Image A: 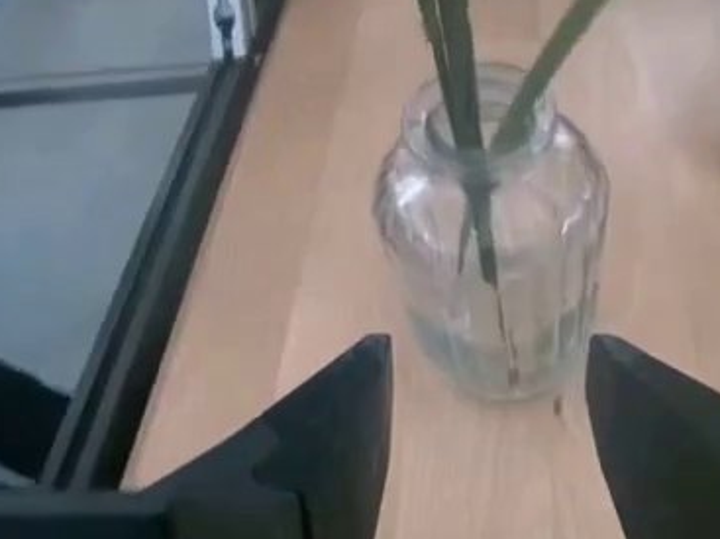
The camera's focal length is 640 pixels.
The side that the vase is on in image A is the right.
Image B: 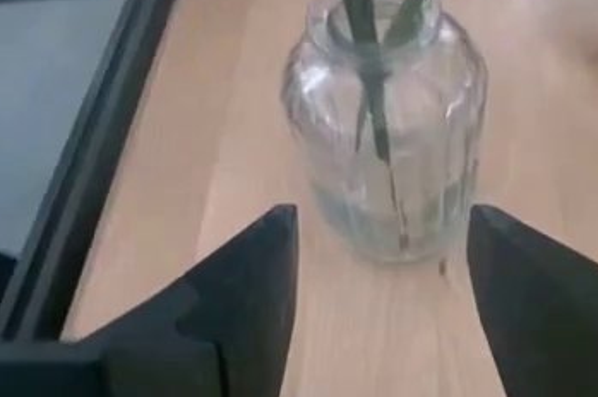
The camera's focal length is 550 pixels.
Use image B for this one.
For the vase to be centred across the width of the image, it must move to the left.
